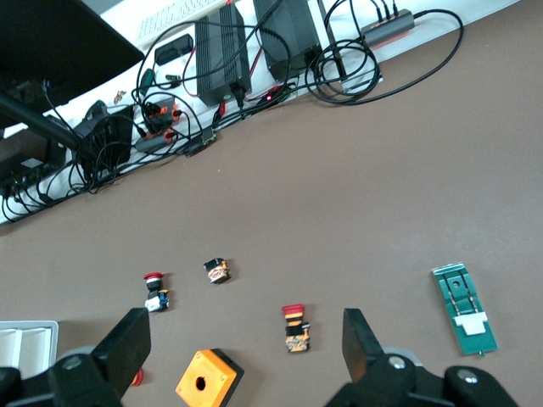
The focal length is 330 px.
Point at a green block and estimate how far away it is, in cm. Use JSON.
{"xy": [468, 318], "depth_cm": 44.5}
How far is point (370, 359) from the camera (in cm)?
11.4
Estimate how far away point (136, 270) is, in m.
0.75
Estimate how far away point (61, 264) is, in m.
0.86
